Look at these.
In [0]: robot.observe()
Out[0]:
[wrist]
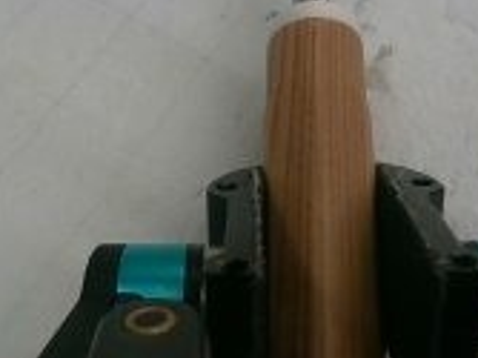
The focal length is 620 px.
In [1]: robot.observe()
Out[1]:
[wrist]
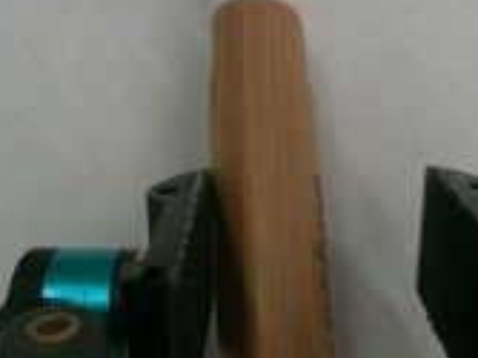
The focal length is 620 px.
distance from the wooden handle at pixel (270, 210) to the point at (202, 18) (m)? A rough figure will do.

Around 0.06 m

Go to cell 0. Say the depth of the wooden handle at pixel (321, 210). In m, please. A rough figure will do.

Around 0.08 m

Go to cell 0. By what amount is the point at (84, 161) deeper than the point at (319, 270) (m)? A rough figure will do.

Around 0.03 m

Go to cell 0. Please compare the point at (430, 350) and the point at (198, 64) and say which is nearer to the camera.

The point at (430, 350)

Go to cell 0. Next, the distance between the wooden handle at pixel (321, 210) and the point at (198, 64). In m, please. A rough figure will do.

Around 0.05 m

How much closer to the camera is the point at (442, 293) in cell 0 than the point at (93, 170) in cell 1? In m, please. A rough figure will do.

0.05 m

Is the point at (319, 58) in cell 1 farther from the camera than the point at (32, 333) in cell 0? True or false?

True

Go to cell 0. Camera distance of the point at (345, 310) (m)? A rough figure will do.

Around 0.08 m

